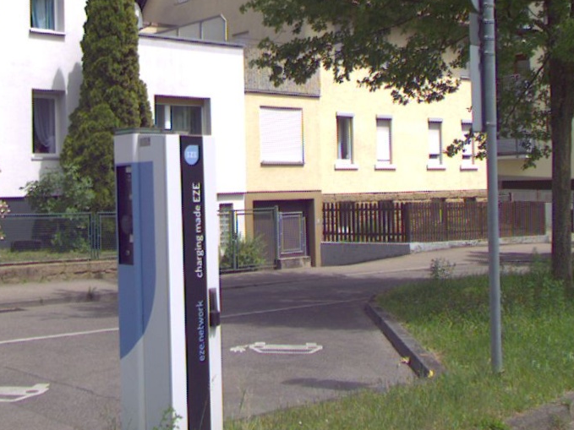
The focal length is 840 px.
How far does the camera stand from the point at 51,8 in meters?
19.8

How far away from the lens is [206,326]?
1067 centimetres

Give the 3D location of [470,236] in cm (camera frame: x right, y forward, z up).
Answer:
(533, 2661, -60)

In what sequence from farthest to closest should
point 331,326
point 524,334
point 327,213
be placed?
point 327,213 → point 331,326 → point 524,334

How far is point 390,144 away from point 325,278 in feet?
36.4

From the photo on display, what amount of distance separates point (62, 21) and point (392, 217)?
1086 centimetres

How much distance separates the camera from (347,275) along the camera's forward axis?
18748 millimetres

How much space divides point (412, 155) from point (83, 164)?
1418 centimetres

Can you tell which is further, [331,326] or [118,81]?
[118,81]

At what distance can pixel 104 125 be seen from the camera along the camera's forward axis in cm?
1824

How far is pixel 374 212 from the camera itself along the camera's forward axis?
27.9 meters

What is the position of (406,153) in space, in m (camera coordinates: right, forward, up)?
(3.86, 29.18, 2.00)

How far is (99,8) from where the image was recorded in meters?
18.6

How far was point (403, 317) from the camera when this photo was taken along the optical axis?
10.6 m

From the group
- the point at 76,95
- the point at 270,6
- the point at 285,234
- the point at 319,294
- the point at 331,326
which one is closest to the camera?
the point at 331,326

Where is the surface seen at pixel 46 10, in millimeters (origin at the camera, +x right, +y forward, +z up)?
(-5834, 19702, 4820)

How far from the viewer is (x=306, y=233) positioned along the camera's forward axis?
83.4 feet

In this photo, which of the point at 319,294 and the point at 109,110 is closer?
the point at 319,294

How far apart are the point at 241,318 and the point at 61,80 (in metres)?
10.3

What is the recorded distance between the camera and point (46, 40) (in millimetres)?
19188

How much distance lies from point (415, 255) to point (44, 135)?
408 inches

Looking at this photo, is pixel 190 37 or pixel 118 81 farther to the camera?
pixel 190 37

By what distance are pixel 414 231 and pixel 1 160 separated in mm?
11943
